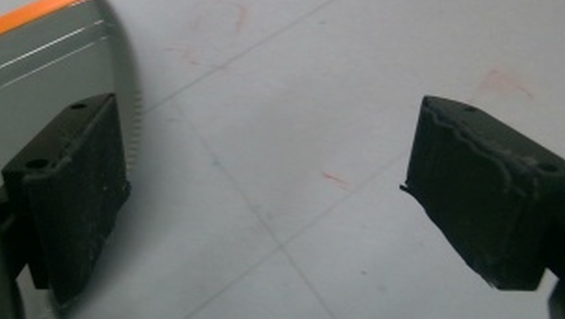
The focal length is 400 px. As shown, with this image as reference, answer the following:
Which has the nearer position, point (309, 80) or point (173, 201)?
point (173, 201)

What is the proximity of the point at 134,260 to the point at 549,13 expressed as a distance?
263 millimetres

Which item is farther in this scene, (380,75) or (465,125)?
(380,75)

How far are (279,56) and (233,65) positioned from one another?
1.00 inches

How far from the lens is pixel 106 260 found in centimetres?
16.9

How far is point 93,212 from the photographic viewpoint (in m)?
0.084

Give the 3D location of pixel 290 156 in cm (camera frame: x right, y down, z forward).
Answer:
(0.4, -0.1, 19.7)

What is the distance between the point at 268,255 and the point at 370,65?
4.48 inches

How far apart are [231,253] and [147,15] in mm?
136

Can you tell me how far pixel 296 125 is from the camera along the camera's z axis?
0.666 feet

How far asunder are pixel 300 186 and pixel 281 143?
0.023 meters

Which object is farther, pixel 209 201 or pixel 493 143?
pixel 209 201

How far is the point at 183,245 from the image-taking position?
0.577 ft

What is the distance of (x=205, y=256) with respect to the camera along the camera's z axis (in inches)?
6.91

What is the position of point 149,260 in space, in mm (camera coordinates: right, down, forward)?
(-58, 44, 172)

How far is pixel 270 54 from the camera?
215 mm

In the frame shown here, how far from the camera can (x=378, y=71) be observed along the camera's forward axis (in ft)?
0.719

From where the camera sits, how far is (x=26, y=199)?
0.070m

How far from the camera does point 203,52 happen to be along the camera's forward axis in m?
0.211

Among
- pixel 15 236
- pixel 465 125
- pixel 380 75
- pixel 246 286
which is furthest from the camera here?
pixel 380 75

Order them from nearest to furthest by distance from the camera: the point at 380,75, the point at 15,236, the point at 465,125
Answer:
the point at 15,236 → the point at 465,125 → the point at 380,75

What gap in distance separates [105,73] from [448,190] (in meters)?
0.173

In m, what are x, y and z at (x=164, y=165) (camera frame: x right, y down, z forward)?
(-0.056, 0.003, 0.187)
